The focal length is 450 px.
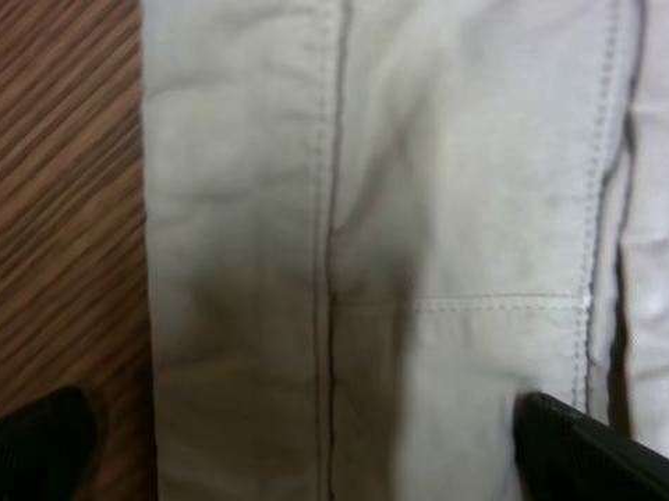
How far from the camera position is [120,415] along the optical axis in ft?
0.333

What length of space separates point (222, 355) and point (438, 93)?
0.075m

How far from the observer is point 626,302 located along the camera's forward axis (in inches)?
4.02

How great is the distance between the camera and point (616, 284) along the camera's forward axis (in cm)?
10.3

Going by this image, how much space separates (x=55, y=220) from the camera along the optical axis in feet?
0.330

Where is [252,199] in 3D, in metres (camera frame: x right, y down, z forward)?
(-0.018, -0.011, 0.100)

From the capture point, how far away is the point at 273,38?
10.0cm

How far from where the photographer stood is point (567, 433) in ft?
0.265

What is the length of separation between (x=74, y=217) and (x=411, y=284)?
78 millimetres

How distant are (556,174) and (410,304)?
4.3 cm

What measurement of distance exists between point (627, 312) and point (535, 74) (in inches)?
2.20

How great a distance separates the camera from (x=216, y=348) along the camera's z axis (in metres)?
0.100

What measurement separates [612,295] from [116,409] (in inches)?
4.52

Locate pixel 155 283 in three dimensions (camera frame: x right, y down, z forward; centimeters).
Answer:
(-4.1, 0.7, 10.1)

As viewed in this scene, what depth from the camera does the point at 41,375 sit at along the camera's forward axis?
10.1cm

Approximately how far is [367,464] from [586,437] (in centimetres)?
4.5

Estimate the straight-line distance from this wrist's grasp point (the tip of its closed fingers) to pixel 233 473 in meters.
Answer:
0.024

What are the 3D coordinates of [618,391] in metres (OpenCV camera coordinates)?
(0.062, 0.031, 0.103)

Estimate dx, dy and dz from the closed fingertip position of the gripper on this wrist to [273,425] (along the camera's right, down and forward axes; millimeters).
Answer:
(-7, 5, 5)

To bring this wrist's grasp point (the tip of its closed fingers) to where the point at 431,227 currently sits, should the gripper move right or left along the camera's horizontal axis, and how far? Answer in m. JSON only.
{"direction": "right", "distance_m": 0.028}

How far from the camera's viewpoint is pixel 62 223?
101mm
